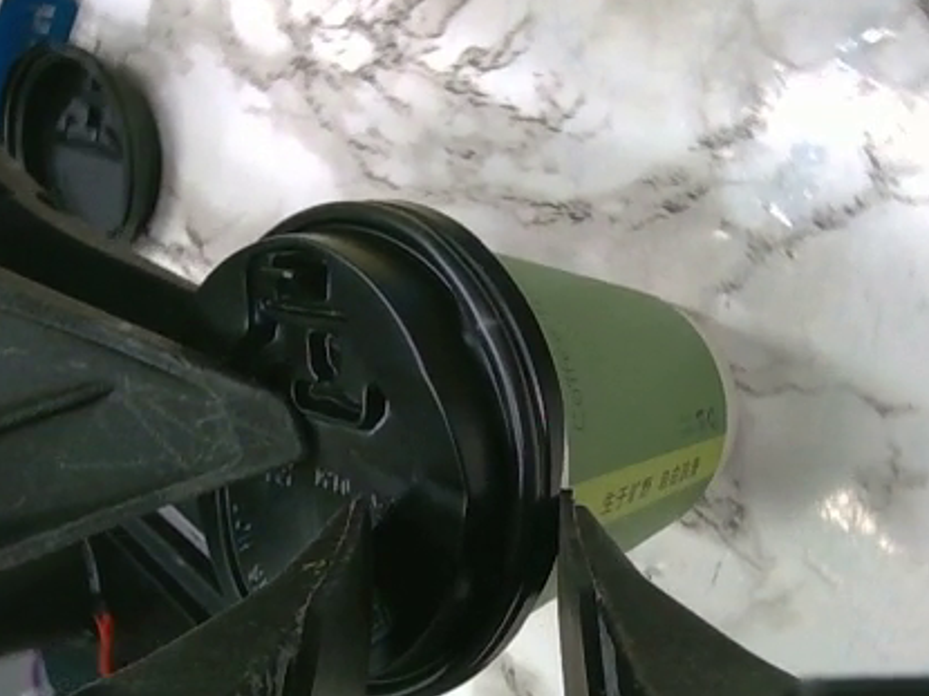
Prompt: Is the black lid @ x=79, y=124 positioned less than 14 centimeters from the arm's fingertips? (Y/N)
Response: N

